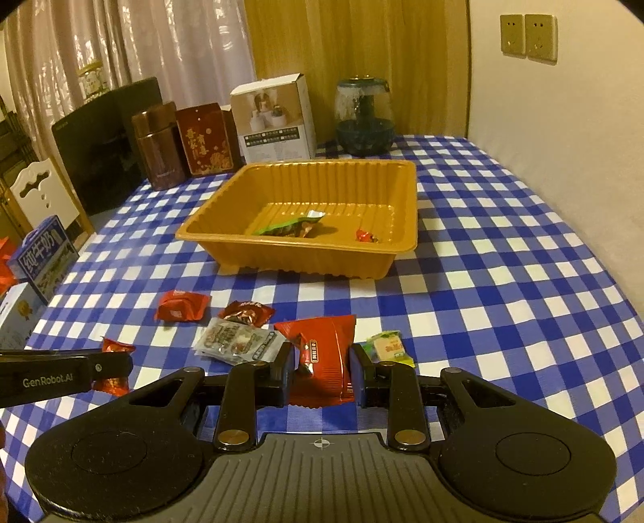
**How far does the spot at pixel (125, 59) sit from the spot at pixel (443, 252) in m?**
Best guess: 1.770 metres.

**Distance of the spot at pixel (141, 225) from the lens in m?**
Somewhere near 0.502 metres.

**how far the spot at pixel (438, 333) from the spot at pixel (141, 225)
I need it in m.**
Roughly 0.538 metres in a straight line.

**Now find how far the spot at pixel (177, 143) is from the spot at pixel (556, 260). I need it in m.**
About 0.749 metres apart.

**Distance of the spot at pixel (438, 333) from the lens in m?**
Close to 0.267 metres.

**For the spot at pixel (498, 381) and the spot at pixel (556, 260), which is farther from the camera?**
The spot at pixel (556, 260), I'd say.

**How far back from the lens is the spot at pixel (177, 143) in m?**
Depth: 0.579 metres.

